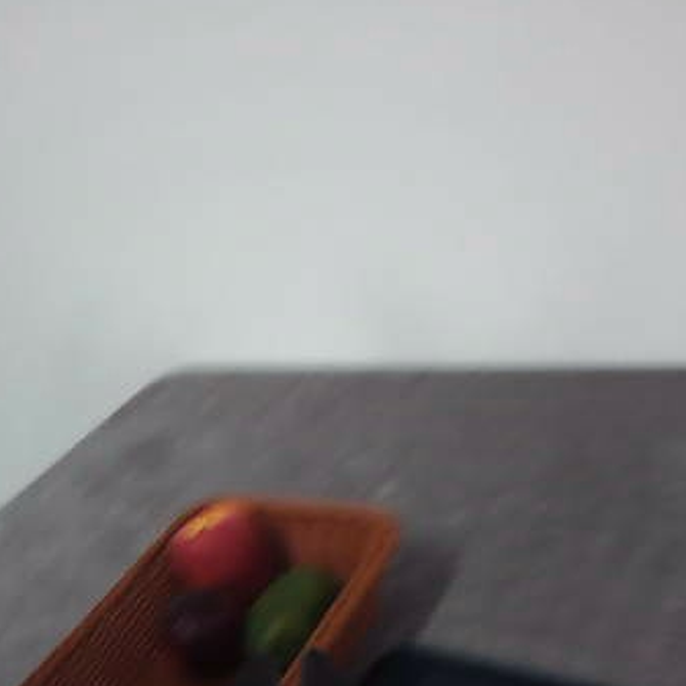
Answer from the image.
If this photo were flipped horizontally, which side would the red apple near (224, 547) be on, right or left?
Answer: right
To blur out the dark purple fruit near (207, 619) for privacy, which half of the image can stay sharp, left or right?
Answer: right
